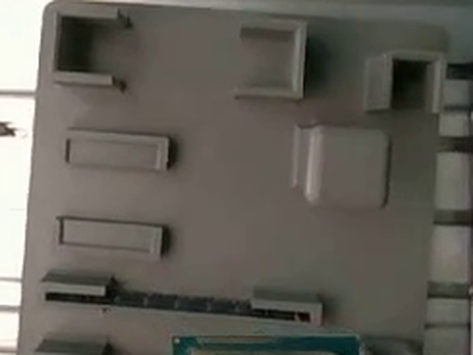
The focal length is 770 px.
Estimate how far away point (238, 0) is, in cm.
42.1
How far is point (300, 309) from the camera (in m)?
0.385
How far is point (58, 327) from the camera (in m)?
0.411
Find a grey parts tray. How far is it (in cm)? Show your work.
Location: (234, 166)
Edge pixels: (31, 188), (434, 213)
Size in pixels = √((434 − 31)² + (213 − 188)²) = 404 px
Actual size ≈ 21.7 cm
Distance from the camera = focal length × actual size ÷ size in pixels = 770 × 21.7 ÷ 404 = 41.4 cm
